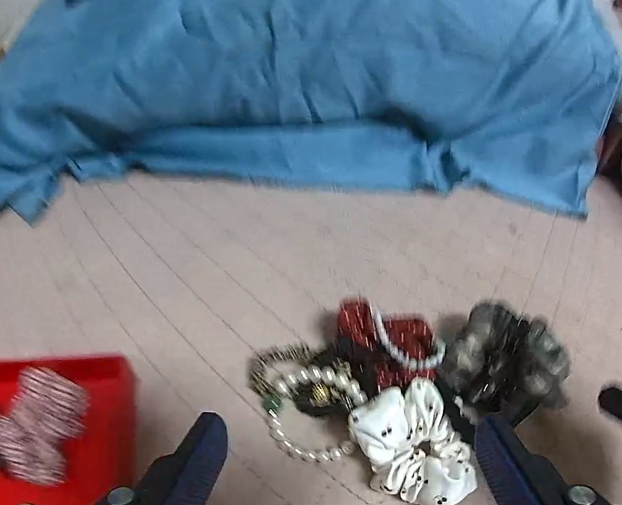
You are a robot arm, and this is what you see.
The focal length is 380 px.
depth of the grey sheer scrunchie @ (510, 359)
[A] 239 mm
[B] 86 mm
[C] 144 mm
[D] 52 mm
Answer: A
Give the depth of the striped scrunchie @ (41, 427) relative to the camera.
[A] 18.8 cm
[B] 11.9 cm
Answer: A
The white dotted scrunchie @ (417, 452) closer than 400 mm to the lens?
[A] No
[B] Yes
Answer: B
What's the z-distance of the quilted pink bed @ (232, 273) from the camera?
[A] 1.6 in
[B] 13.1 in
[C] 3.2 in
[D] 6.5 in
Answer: B
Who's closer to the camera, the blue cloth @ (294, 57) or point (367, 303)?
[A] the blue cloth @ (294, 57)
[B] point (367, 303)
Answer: B
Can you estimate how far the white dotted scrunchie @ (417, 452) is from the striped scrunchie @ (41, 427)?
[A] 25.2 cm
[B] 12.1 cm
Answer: A
